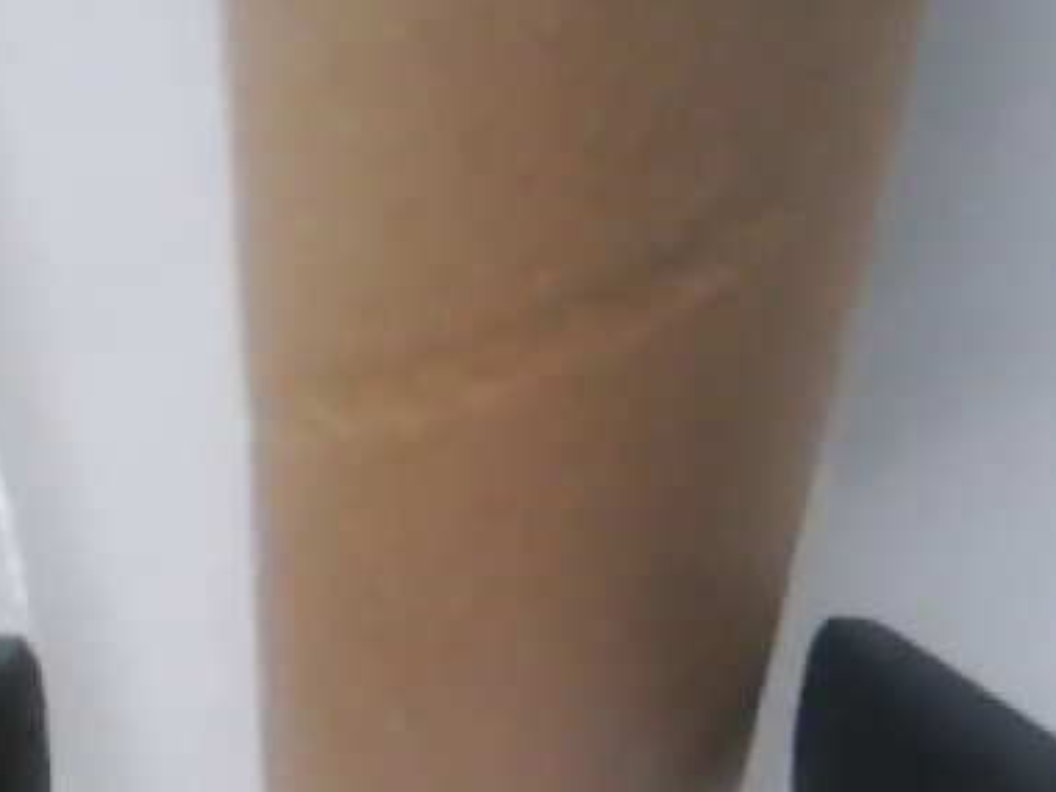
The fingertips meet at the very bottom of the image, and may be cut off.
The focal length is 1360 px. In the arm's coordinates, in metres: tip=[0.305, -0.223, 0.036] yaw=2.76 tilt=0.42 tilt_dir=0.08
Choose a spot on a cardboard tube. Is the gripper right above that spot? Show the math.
Cardboard tube: at (573, 68)
Spot straight below the gripper: (441, 789)
Gap right in the image ≈ 0.008 m
Gap up in the image ≈ 0.064 m
Image right, in the arm's axes = (cos(yaw), sin(yaw)) = (cos(2.76), sin(2.76)) = (-0.928, 0.372)
Image up, in the arm's axes = (-sin(yaw), cos(yaw)) = (-0.372, -0.928)
Move = gap right × image right + gap up × image up = 0.008 × (-0.928, 0.372) + 0.064 × (-0.372, -0.928) = (-0.031, -0.056) m
Goal = tip + move = (0.305, -0.223) + (-0.031, -0.056) = (0.274, -0.279) m
Length of the move = √((-0.031)² + (-0.056)²) = 0.064 m
Lined up (within 0.02 m)? 0.064 ≥ 0.02, so no
